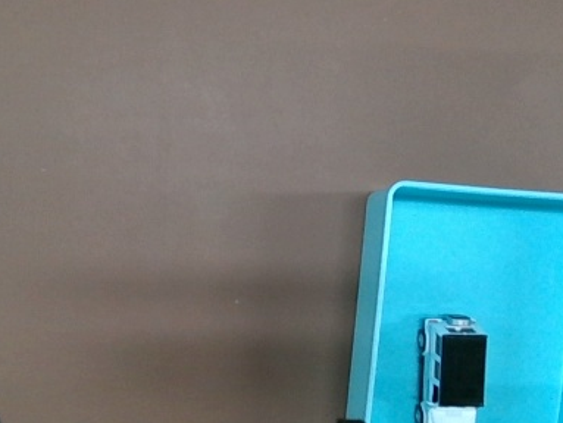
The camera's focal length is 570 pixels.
(1) Guess how far pixel column 288, row 24 is from the lens. I need it in inches.
Solution: Pixel column 288, row 24 sits about 22.6 inches away.
(2) Is the gap between the camera and the bin at column 369, row 315 smaller than 30 inches?
Solution: yes
